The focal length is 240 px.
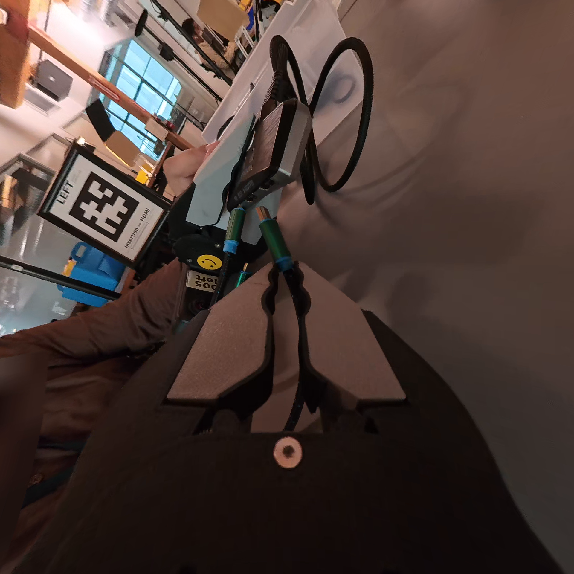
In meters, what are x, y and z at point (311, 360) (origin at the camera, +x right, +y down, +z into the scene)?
(0.007, 0.023, 0.074)

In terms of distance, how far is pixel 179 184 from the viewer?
0.224m

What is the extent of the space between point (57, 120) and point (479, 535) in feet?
22.742

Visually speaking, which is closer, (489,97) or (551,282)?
(551,282)

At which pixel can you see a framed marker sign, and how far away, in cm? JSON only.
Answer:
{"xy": [102, 201], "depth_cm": 73.6}

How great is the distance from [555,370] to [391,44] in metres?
0.378

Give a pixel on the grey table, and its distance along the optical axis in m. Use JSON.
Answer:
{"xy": [465, 248], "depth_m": 0.142}

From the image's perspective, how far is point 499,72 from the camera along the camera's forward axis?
170 millimetres

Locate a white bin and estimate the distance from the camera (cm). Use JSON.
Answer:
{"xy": [323, 39], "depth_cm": 23.6}

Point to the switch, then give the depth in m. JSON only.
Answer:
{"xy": [279, 146], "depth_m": 0.124}

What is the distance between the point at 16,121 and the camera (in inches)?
153.67

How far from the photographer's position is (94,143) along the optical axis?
15.689ft

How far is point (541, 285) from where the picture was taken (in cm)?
11.2

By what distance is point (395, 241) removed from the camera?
179 mm

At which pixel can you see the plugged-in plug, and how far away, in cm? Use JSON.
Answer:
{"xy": [234, 223], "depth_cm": 17.7}

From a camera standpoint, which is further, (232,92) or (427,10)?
(232,92)

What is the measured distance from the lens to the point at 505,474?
9.8 cm

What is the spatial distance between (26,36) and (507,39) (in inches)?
239.68

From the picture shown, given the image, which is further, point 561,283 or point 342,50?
point 342,50

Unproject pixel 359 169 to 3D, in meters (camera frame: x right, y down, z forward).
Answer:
(0.073, -0.118, 0.243)

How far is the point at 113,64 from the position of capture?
15.287 feet

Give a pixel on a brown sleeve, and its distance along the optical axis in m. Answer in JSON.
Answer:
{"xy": [93, 341], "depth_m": 0.413}

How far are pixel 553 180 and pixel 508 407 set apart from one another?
116 mm
